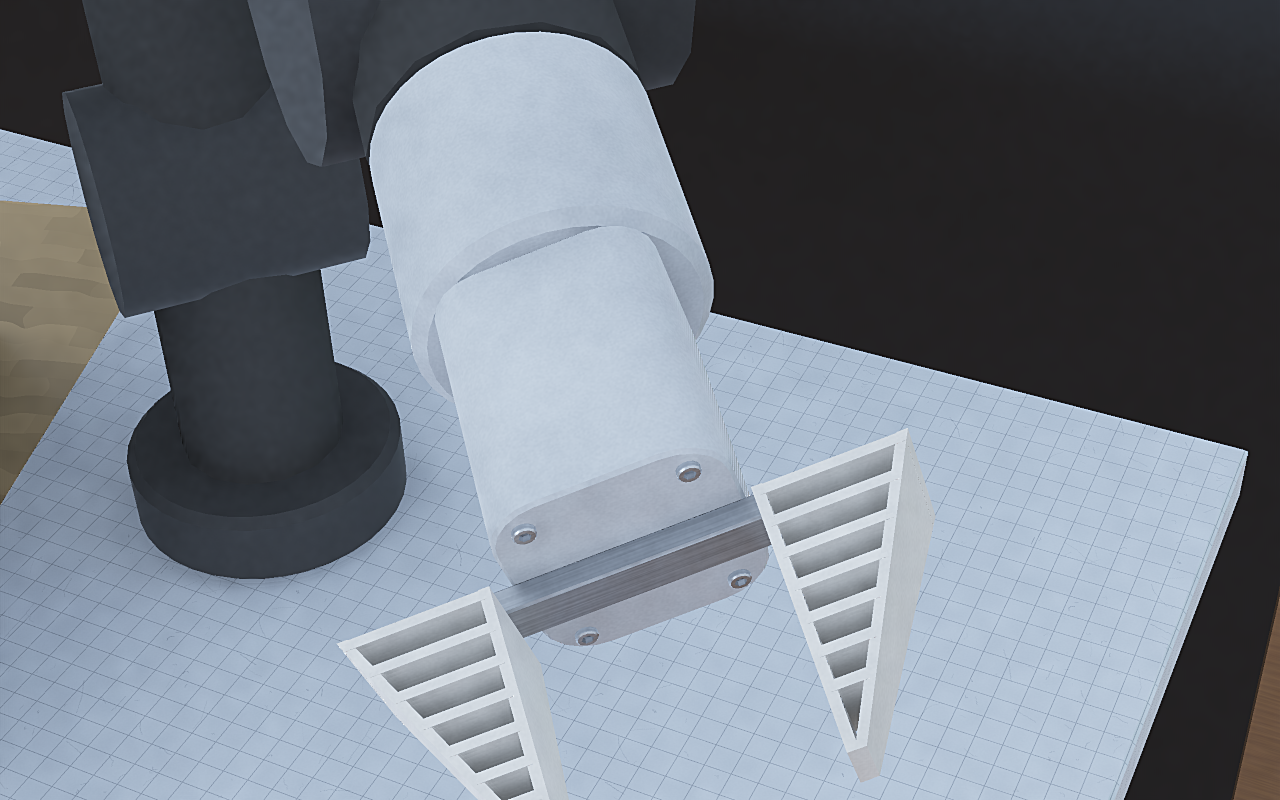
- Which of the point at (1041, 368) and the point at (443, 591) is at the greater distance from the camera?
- the point at (1041, 368)
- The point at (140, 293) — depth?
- approximately 78.7 cm
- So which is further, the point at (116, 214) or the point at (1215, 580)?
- the point at (1215, 580)
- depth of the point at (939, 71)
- approximately 115.7 cm
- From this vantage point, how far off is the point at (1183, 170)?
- approximately 112.7 cm
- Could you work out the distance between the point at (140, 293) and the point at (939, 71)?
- approximately 53.1 cm
